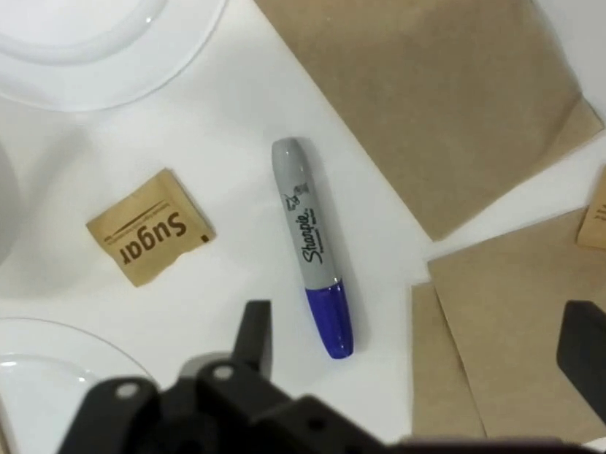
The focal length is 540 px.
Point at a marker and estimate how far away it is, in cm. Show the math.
Position in the image: (312, 247)
Endpoints: (284, 139), (342, 358)
Span in the image = √((342 − 284)² + (358 − 139)²) = 227 px
True span ≈ 13.8 cm
Depth = focal length × true span / span in the image = 540 × 13.8 / 227 = 32.8 cm
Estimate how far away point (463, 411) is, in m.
0.363
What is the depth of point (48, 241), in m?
0.320
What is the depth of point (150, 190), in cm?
30.3
